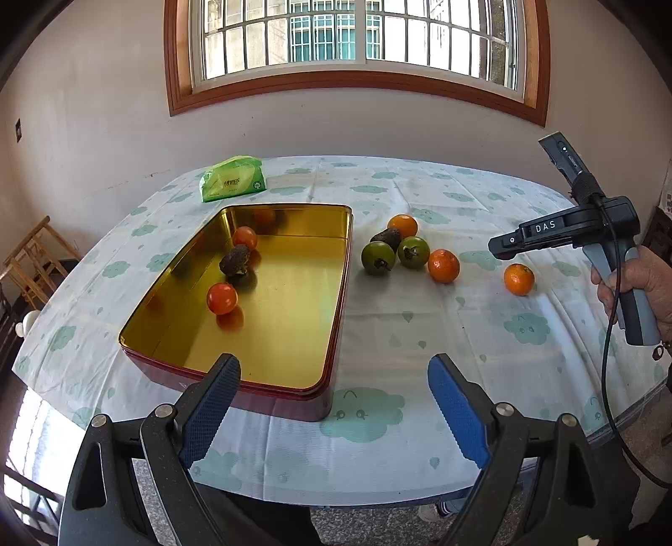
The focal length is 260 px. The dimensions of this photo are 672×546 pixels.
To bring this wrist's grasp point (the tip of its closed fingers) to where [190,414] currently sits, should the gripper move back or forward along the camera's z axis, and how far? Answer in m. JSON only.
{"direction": "back", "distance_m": 0.065}

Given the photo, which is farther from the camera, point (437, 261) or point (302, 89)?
point (302, 89)

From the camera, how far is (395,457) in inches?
5.62

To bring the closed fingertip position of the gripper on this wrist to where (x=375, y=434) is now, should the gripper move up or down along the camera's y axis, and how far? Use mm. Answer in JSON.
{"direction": "down", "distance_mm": 68}

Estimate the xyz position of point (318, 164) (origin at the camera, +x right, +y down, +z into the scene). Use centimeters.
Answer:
(-4.2, -31.3, 61.5)

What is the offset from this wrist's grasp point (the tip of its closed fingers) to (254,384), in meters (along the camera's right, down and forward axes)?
(-0.046, 0.023, 0.007)

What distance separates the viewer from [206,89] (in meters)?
0.728

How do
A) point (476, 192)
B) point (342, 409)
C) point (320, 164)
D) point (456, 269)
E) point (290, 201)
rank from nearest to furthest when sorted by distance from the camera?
point (342, 409), point (456, 269), point (290, 201), point (476, 192), point (320, 164)

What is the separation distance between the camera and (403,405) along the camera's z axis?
0.172 metres

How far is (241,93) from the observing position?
27.67 inches

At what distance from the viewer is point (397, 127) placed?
0.777 m

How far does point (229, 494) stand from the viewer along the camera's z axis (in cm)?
13.1

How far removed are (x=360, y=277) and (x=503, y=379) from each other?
0.180m

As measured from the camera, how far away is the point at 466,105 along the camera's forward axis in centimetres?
68.2

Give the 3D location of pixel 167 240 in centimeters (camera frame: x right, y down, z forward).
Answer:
(-27.4, -7.4, 35.8)

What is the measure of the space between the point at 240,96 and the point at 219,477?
104.1 cm

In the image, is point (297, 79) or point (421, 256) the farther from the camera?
point (297, 79)

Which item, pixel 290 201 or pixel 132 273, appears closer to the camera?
pixel 132 273

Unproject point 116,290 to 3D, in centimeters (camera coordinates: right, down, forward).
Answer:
(-30.9, 0.7, 27.0)

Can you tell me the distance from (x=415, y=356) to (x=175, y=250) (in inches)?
13.79

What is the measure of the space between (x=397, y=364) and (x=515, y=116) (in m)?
1.083

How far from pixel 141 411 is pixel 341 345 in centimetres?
18.9

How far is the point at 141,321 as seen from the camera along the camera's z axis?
0.183 meters

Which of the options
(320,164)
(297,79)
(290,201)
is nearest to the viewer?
(290,201)

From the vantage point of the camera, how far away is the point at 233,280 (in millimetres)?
280

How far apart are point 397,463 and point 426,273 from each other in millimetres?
205

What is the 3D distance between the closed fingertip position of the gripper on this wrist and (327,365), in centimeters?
2.0
